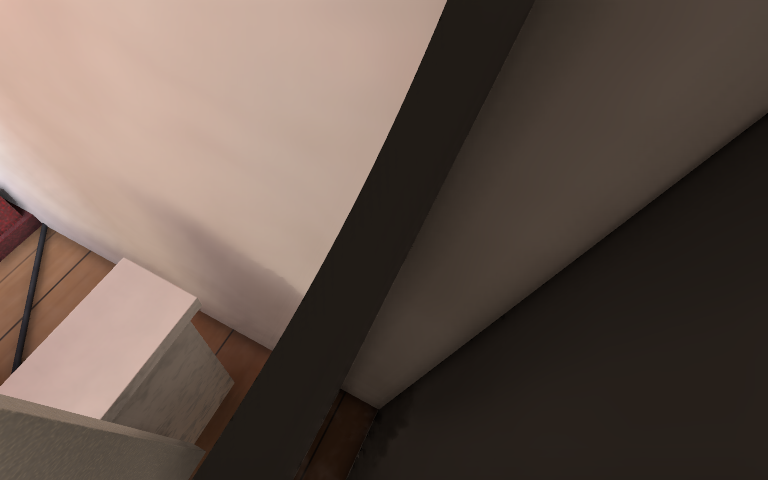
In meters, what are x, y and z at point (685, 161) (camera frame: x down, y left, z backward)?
(-0.047, -0.180, -0.252)

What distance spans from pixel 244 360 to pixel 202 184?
81.5 cm

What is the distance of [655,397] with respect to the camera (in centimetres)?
18.9

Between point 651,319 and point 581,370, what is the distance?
0.060m

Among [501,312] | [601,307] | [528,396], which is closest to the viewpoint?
[601,307]

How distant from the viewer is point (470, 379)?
0.485 metres

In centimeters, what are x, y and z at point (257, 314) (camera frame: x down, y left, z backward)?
(17.8, 30.2, -100.8)

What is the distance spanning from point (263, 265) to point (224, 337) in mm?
661

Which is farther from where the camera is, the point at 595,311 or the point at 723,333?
the point at 595,311

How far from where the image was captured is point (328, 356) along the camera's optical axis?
5.6 centimetres

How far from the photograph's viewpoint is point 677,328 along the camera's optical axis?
198mm

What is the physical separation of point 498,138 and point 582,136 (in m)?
0.055

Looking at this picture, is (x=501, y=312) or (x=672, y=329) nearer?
(x=672, y=329)

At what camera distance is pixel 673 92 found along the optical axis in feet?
0.739

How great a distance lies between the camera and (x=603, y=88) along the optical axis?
0.787 ft

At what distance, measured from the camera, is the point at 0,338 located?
1165mm

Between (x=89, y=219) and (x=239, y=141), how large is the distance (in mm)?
795

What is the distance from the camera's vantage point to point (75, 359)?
555 millimetres

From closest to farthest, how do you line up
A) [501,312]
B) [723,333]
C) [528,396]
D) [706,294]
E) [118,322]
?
[723,333], [706,294], [528,396], [501,312], [118,322]

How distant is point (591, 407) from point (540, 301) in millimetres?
167

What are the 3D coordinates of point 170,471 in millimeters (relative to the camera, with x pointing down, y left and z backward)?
(381, 351, -695)

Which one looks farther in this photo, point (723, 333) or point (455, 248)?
point (455, 248)

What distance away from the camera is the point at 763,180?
192mm
